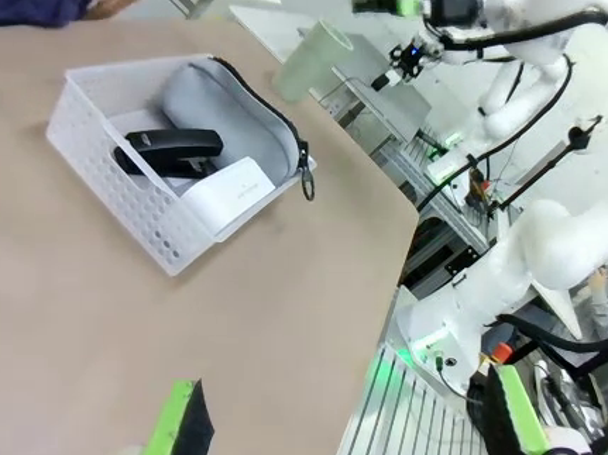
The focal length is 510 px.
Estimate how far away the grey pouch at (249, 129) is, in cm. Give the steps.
Actual size ≈ 9.8 cm
Edge pixels: (216, 165), (271, 106)
Apparent size = √((271 - 216)² + (165 - 106)²) = 81 px
Depth = focal length × actual size / apparent size = 510 × 9.8 / 81 = 61.7 cm
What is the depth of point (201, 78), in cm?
61.4
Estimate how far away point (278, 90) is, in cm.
97.0
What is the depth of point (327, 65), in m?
0.94
